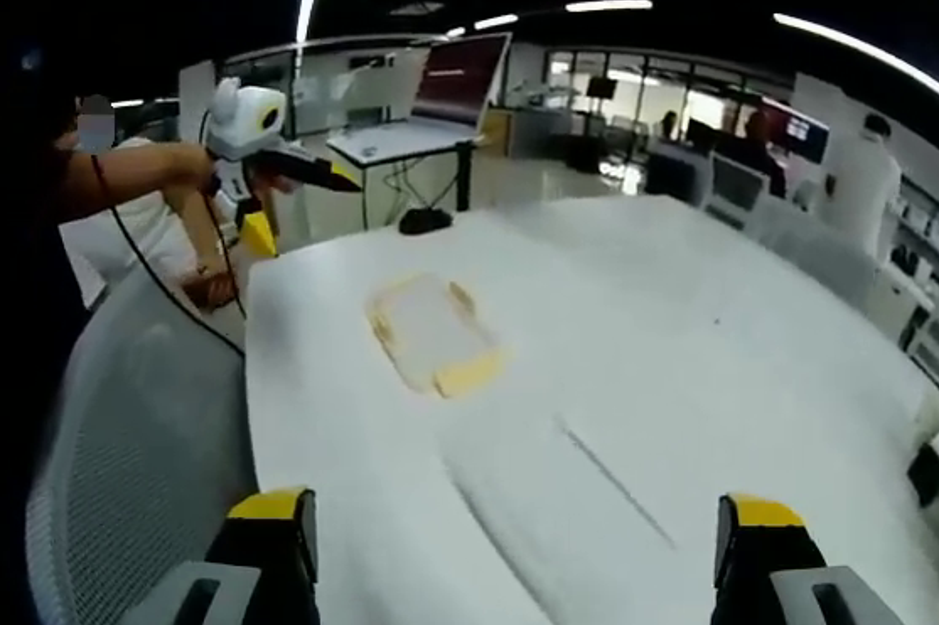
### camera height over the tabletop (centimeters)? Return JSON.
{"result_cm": 25.3}

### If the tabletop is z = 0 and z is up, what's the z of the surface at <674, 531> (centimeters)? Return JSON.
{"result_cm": 0.0}

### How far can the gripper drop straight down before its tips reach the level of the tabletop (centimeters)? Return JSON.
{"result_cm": 13.0}

